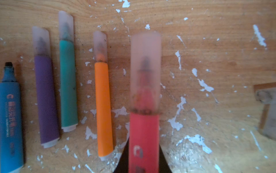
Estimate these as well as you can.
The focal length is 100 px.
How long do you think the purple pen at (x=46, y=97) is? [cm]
about 13.4 cm
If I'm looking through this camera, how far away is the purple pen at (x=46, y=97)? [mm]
about 112 mm
